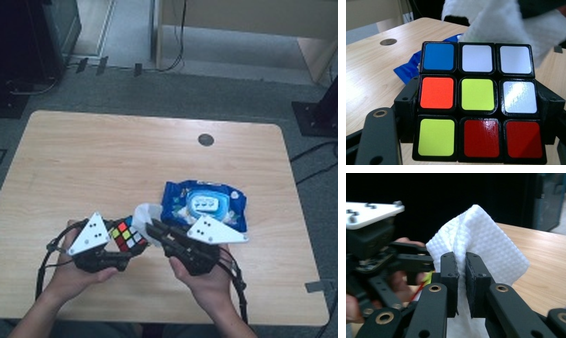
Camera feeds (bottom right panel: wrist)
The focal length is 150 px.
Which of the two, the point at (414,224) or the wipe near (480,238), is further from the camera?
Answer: The more distant is the point at (414,224).
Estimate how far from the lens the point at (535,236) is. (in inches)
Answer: Its depth is about 19.5 inches.
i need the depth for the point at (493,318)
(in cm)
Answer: 6.7 centimeters or so.
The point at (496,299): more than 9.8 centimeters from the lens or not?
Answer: no
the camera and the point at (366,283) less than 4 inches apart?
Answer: no
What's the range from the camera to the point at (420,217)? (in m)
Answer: 1.111 meters or so.
